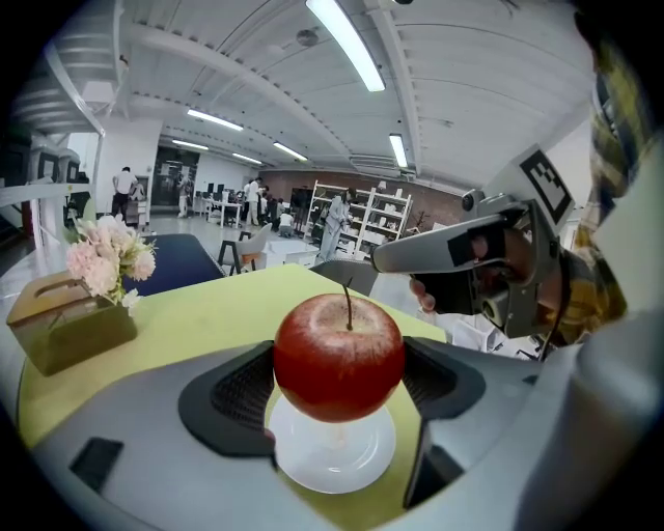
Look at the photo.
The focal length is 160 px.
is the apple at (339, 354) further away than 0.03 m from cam yes
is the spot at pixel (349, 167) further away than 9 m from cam no
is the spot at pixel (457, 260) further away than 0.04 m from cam yes
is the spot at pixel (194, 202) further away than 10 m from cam no
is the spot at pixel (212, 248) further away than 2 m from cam yes
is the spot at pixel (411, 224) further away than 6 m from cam no
